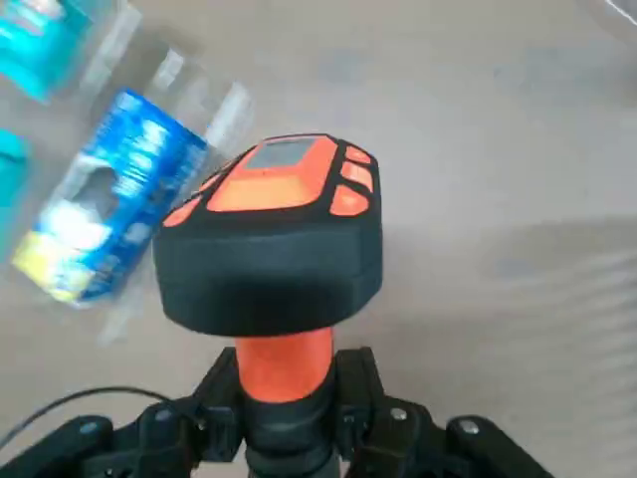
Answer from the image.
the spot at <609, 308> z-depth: 35.6cm
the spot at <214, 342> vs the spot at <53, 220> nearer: The spot at <53, 220>
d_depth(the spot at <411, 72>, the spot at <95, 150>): 5.7cm
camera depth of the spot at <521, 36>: 36.2cm
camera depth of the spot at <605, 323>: 35.7cm
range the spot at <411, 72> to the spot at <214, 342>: 33.2cm
